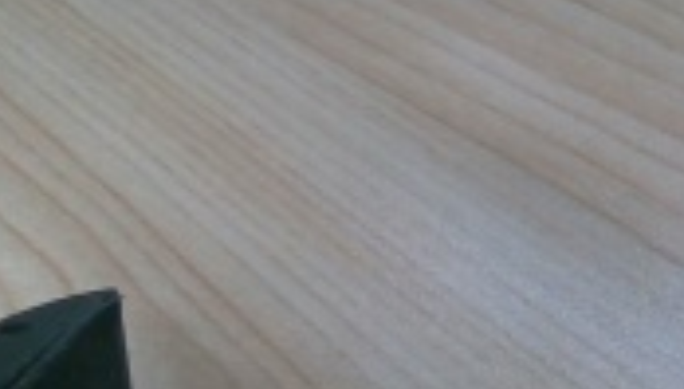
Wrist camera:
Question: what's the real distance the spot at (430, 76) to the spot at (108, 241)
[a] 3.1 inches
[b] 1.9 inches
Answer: b

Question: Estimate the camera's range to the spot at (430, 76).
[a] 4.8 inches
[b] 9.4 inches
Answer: a

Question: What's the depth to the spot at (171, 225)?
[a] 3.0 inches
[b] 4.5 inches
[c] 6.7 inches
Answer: b

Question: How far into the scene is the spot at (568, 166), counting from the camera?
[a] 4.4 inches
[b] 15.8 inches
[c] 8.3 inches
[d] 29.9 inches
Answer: a

